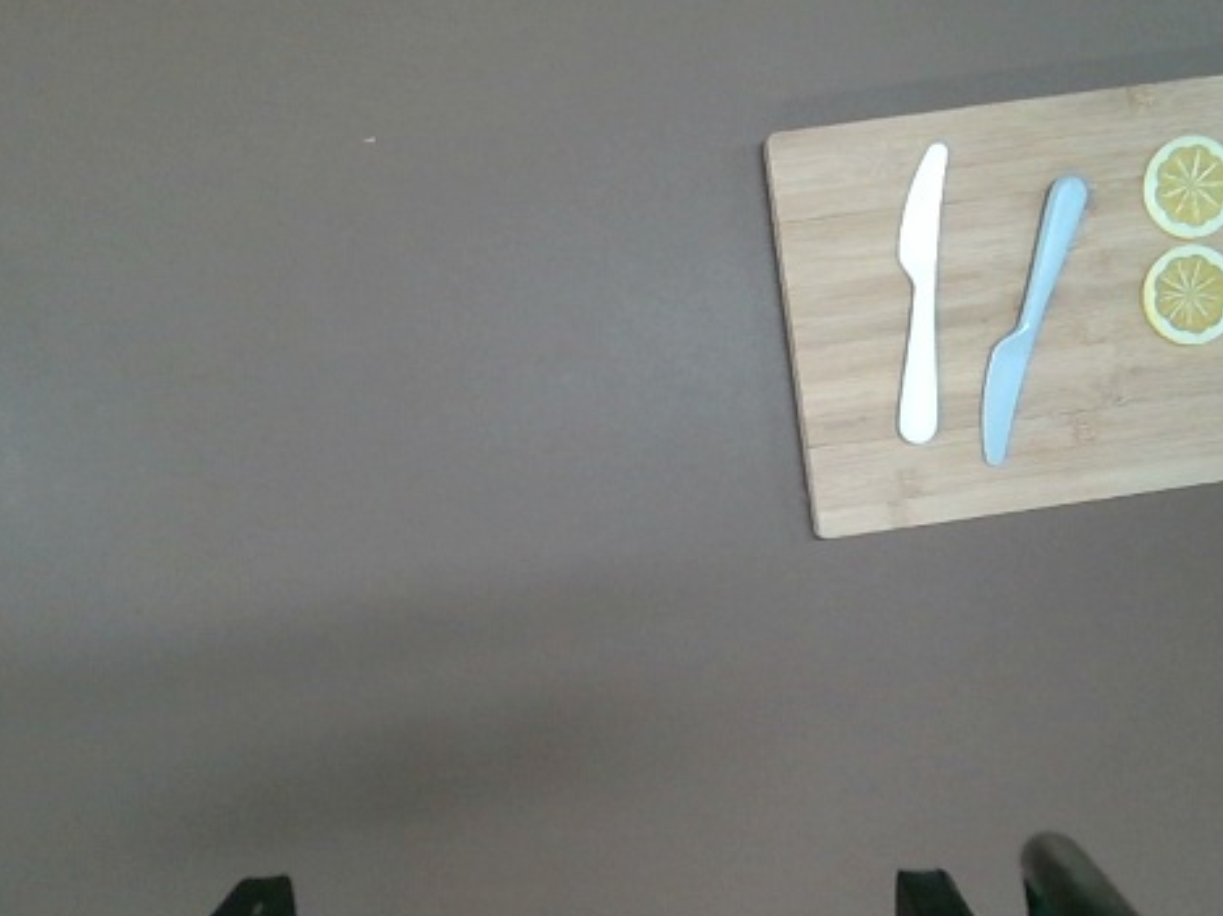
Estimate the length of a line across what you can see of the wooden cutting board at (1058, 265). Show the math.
True size ≈ 23.3 cm
Edge pixels: (1037, 101), (1089, 496)
Apparent size = √((1089 − 1037)² + (496 − 101)²) = 398 px
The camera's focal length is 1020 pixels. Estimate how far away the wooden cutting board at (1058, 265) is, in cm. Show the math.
Depth = focal length × true size / apparent size = 1020 × 23.3 / 398 = 59.7 cm
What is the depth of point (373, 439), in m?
0.602
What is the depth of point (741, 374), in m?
0.606
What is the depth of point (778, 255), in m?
0.600
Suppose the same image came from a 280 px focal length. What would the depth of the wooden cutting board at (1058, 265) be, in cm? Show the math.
Depth = focal length × true size / apparent size = 280 × 23.3 / 398 = 16.4 cm
